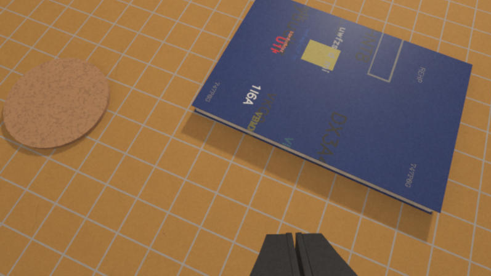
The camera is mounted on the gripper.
how far left or right do the fingers have to go to be in line with the coaster located at (56, 103)
(Unit: cm) left: 19.3
What is the two-direction offset between the gripper axis and the book located at (342, 98) in cm? right: 6.3 and up: 3.1
In the wrist camera image, what side-to-side and up-down translation aligns the tool tip with the point at (421, 81) in cm? right: 13.8 and up: 4.5
Looking at this frame, how far are the fingertips from the point at (117, 185) in cm? Leave out the unit. 19.6
